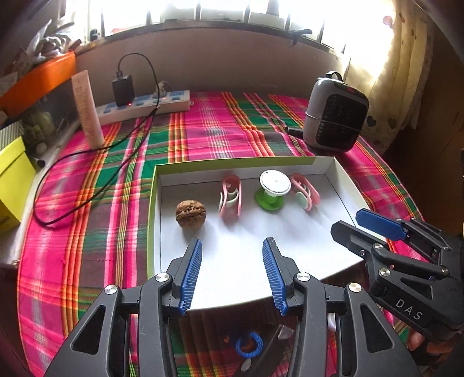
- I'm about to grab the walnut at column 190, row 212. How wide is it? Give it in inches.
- 1.2 in
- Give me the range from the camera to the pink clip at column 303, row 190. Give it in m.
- 0.202 m
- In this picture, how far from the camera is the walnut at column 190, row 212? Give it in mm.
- 161 mm
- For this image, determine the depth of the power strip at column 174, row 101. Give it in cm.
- 32.3 cm
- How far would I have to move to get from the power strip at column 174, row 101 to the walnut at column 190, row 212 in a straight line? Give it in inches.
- 11.1 in
